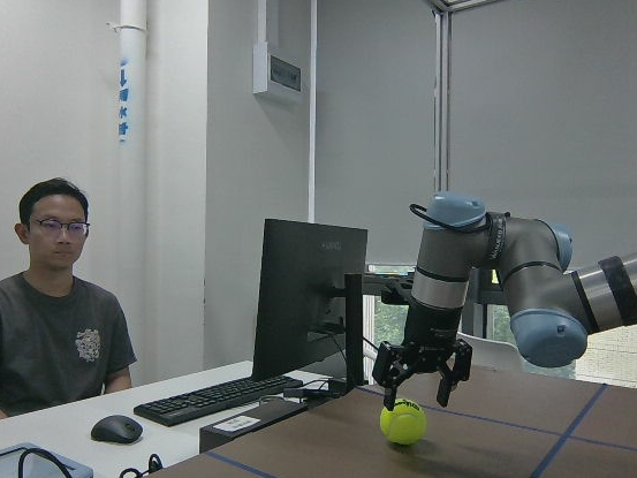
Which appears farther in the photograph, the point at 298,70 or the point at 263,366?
the point at 298,70

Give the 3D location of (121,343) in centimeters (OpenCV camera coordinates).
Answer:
(-61.8, 33.0, 168.0)

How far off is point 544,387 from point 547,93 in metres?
1.551

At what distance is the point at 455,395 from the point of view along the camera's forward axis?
1.047 meters

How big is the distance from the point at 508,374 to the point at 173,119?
180.1 centimetres

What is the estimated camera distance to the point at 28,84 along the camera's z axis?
224.5cm

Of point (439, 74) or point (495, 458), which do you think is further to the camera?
point (439, 74)

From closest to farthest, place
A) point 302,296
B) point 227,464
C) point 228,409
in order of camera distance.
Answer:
point 227,464 → point 302,296 → point 228,409

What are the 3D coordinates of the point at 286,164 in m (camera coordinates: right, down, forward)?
(-0.164, -0.382, 2.744)

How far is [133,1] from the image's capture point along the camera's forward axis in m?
2.403

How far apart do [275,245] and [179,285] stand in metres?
1.412

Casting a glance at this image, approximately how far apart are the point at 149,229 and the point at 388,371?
6.241ft

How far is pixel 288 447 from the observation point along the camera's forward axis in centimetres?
77.1

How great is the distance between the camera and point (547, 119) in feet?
7.397

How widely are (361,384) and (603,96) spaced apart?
1.690 meters

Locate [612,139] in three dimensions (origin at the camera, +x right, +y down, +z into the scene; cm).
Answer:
(117.6, -39.7, 213.3)

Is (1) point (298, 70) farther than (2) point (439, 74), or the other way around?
(1) point (298, 70)

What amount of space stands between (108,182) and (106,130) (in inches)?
9.49

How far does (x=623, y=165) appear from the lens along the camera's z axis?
2113mm

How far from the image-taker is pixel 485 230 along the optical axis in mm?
699

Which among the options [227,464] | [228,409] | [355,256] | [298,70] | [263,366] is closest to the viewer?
[227,464]

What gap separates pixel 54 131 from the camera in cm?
233.2

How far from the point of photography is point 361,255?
1401mm
